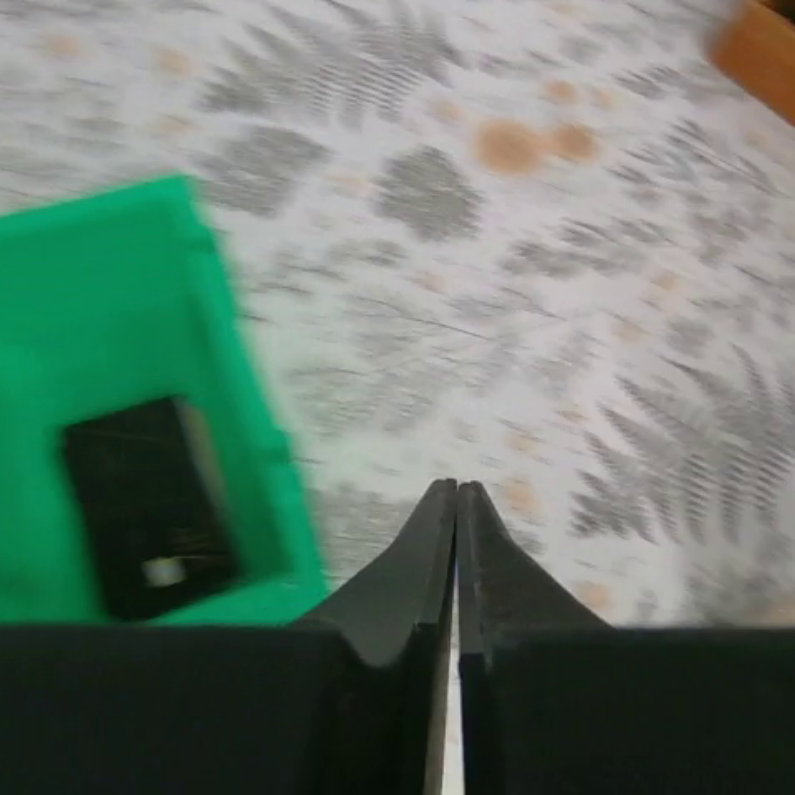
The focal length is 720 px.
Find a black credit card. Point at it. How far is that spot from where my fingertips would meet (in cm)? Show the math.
Where the fingertips would meet: pixel (458, 495), depth ≈ 14.9 cm
Black credit card: pixel (141, 467), depth ≈ 30.6 cm
Ahead = object depth − fingertip depth = 30.6 − 14.9 = 15.7 cm
Right of the fingertips ≈ -13.9 cm
Down from the fingertips ≈ 0.8 cm
Distance = √(ahead² + right² + down²) = √(15.7² + (-13.9)² + 0.8²) = 21.0 cm
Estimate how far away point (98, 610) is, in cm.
28.8
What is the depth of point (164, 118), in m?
0.377
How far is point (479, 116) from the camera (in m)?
0.415
